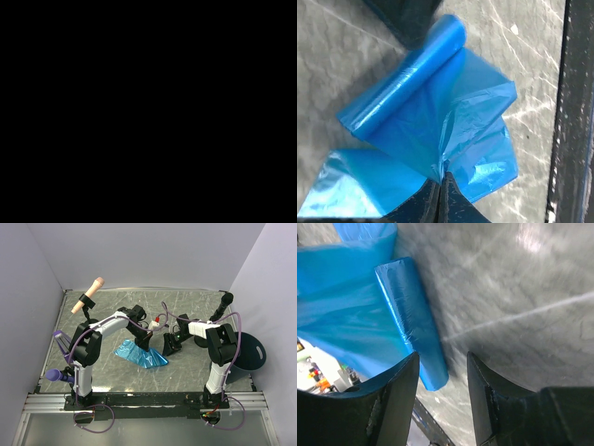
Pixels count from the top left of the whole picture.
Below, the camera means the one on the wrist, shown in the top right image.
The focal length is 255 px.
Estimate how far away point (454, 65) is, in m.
0.195
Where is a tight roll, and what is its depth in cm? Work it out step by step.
Pixel: (402, 76)
Edge pixels: (348, 129), (462, 23)
Span in pixels = sqrt((462 - 348)^2 + (129 - 23)^2) = 156 px
Actual span: about 11.7 cm
Depth = focal length * actual span / span in pixels = 255 * 11.7 / 156 = 19.1 cm
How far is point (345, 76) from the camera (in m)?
0.188
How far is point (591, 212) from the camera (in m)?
0.367
